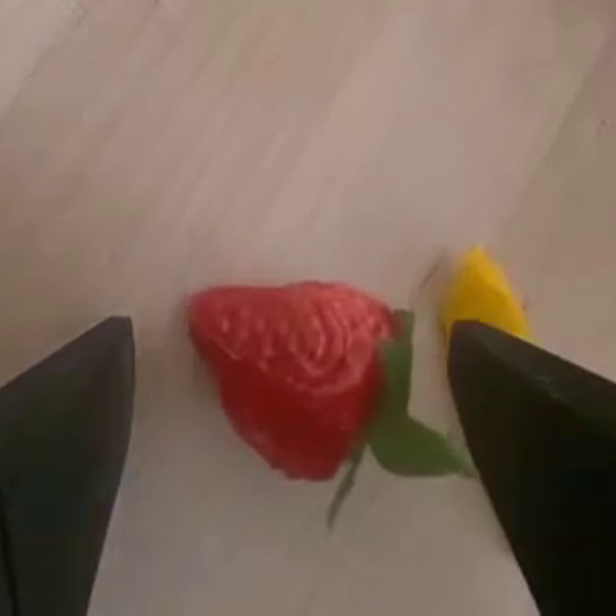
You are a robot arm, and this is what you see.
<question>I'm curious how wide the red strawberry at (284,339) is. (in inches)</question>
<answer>Roughly 1 inch.</answer>
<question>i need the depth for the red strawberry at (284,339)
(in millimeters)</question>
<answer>Its depth is about 103 millimeters.</answer>
